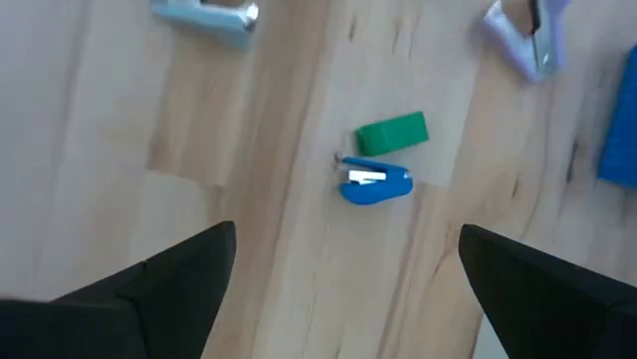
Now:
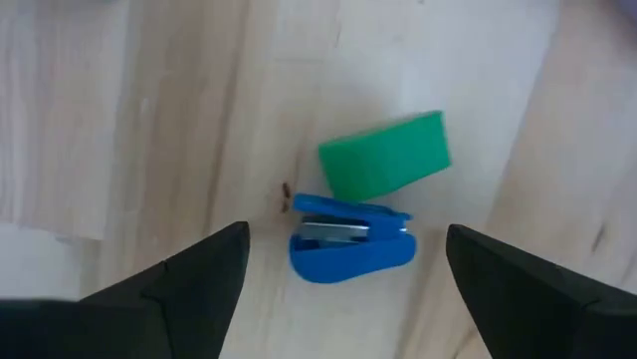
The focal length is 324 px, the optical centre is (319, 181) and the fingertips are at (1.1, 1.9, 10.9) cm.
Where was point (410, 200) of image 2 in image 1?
[407, 161]
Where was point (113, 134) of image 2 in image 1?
[237, 127]
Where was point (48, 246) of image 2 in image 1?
[193, 191]
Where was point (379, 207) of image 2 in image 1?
[390, 164]
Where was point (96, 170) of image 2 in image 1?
[225, 145]
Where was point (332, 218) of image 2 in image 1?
[365, 168]
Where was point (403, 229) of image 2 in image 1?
[405, 175]
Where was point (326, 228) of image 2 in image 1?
[362, 173]
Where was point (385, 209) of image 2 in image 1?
[394, 163]
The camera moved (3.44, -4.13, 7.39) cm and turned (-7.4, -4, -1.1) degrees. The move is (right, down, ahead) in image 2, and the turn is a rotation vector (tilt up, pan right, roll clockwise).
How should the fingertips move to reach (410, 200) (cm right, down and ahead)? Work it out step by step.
Match in image 1: (407, 161)
Lens distortion: small
Without the rotation = (407, 161) rotated by (7.4, 4, 1.1) degrees = (434, 119)
Disparity in y = 119 − 200 = -81 px
Pixels from centre = 119 − 181 = -62 px
Depth = (focal length × move down − pixels from centre × move ahead) / disparity = (324 × (-4.13) − (-62) × 7.39) / (-81) = (-1338.12 − (-458.18)) / (-81) = -879.94 / (-81) = 10.9 cm
Right of the camera = (x − centre x) × depth / focal length = (410 − 319) × 10.9 / 324 = 3.1 cm
Down from the camera = (y − centre y) × depth / focal length = (200 − 181) × 10.9 / 324 = 0.6 cm
Offset = (right, down, depth) − fingertips = (3.1, 0.6, 10.9) − (1.1, 1.9, 10.9) = (2.0, -1.3, 0.0) cm
Is that point where the fingertips would close? maybe
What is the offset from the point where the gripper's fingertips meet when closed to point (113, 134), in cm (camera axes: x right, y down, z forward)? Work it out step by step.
Match in image 1: (237, 127)
Lens distortion: small
Without the rotation = (237, 127) rotated by (7.4, 4, 1.1) degrees = (260, 83)
Disparity in x = 260 − 113 = 147 px
Pixels from centre = 260 − 319 = -59 px
Depth = (focal length × move right − pixels from centre × move ahead) / disparity = (324 × 3.44 − (-59) × 7.39) / 147 = (1114.56 − (-436.01)) / 147 = 1550.57 / 147 = 10.5 cm
Right of the camera = (x − centre x) × depth / focal length = (113 − 319) × 10.5 / 324 = -6.7 cm
Down from the camera = (y − centre y) × depth / focal length = (134 − 181) × 10.5 / 324 = -1.5 cm
Offset = (right, down, depth) − fingertips = (-6.7, -1.5, 10.5) − (1.1, 1.9, 10.9) = (-7.8, -3.4, -0.4) cm
Is that point where the fingertips would close? no
